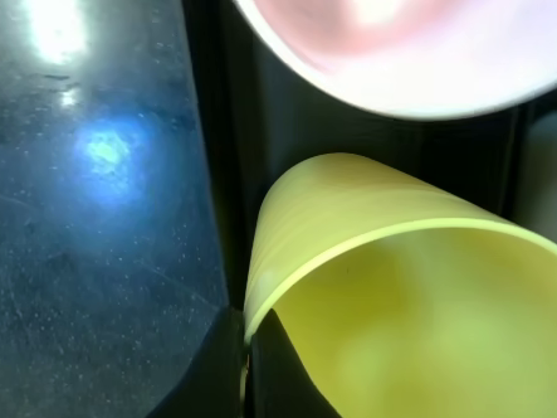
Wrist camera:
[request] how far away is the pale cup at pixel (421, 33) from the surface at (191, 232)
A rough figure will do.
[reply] It's about 0.11 m.
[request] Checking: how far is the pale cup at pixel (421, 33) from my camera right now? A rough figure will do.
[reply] I'd estimate 0.14 m.
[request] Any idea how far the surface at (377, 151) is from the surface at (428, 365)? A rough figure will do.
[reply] About 0.08 m apart.
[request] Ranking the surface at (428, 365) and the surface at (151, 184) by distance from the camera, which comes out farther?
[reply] The surface at (151, 184) is further away.
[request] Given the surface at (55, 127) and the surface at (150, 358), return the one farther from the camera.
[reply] The surface at (150, 358) sits farther back.
